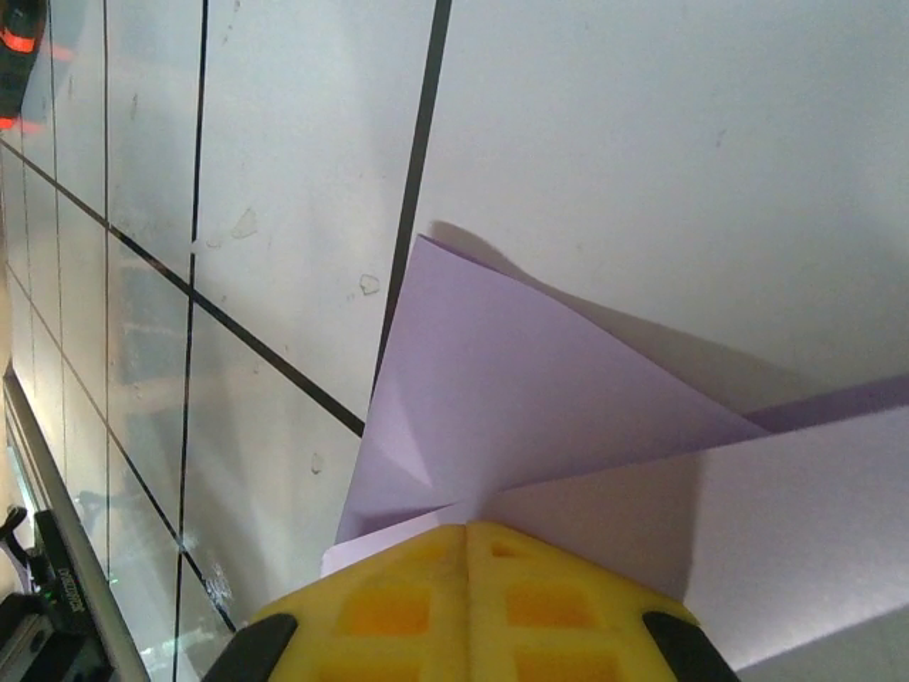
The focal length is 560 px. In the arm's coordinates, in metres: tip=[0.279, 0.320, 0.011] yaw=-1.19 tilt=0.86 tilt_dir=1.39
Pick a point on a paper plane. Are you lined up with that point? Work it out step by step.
Paper plane: pixel (526, 412)
Where the gripper would land if lowered vertically: (484, 546)
Offset right in the picture: about 0.010 m
Offset up in the picture: about 0.025 m
Picture right, in the arm's axes = (cos(yaw), sin(yaw)) = (cos(-1.19), sin(-1.19)) = (0.372, -0.928)
Picture up, in the arm's axes = (-sin(yaw), cos(yaw)) = (0.928, 0.372)
Move = offset right * picture right + offset up * picture up = 0.010 * (0.372, -0.928) + 0.025 * (0.928, 0.372) = (0.027, 0.000) m
Target = tip + move = (0.279, 0.320) + (0.027, 0.000) = (0.306, 0.320) m
Length of the move = sqrt(0.027^2 + 0.000^2) = 0.027 m
Lined up (within 0.02 m)? 0.027 >= 0.02, so no
